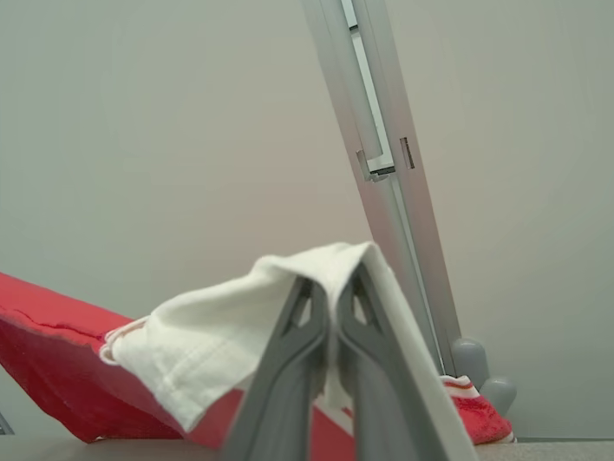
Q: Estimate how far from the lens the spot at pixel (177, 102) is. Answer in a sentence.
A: The camera sees the spot at pixel (177, 102) at a depth of 49.6 cm.
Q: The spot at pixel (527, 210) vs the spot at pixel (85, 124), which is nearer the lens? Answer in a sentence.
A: When the spot at pixel (527, 210) and the spot at pixel (85, 124) are compared by distance to the camera, the closer is the spot at pixel (527, 210).
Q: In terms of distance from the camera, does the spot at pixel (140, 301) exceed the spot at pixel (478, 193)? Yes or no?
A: yes
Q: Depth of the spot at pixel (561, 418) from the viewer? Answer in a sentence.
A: The distance between the lens and the spot at pixel (561, 418) is 44.5 cm.
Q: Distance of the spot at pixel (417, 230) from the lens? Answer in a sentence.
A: From the lens, the spot at pixel (417, 230) is about 44.0 cm away.
